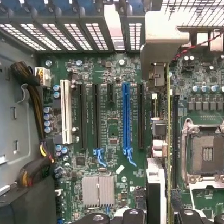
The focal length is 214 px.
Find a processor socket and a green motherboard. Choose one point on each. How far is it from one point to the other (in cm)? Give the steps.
Processor socket: at (207, 154), depth ≈ 30.8 cm
Green motherboard: at (107, 135), depth ≈ 30.2 cm
Difference across the image ≈ 14.6 cm
Depth difference = 30.8 - 30.2 = 0.6 cm
Total distance = √(difference across the image² + depth difference²) = √(14.6² + 0.6²) = 14.6 cm
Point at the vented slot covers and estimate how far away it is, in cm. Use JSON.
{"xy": [52, 34], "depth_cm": 22.2}
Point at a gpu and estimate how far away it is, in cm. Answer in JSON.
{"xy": [155, 188], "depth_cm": 12.5}
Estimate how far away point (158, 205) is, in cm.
12.4
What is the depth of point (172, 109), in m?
0.300
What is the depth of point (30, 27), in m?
0.202
